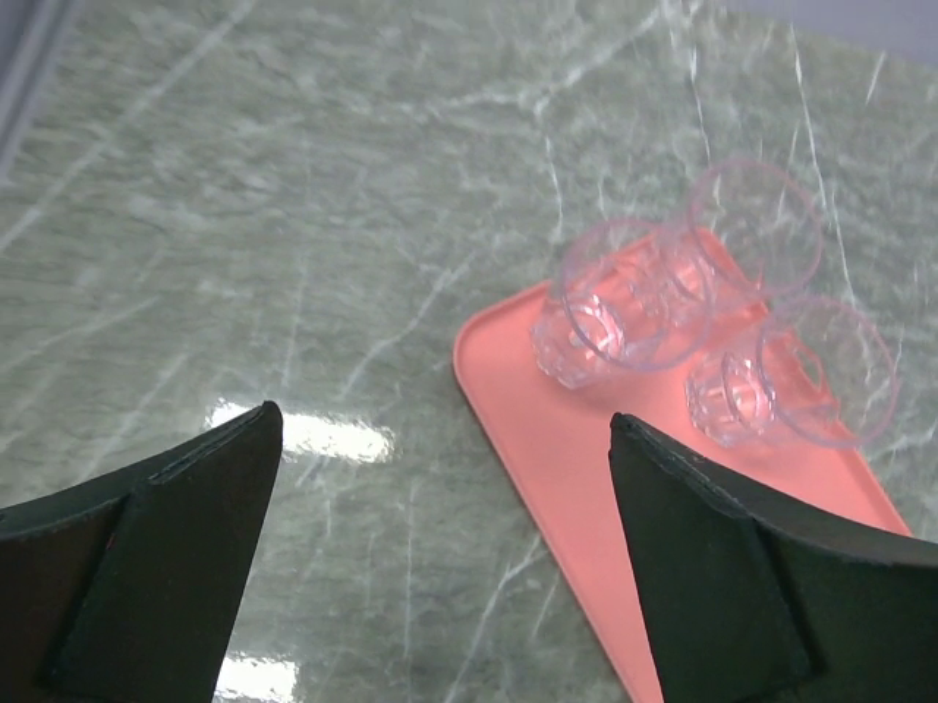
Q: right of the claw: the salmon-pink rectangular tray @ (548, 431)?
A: Yes.
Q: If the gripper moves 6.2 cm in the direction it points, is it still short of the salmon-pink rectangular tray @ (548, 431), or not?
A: Yes.
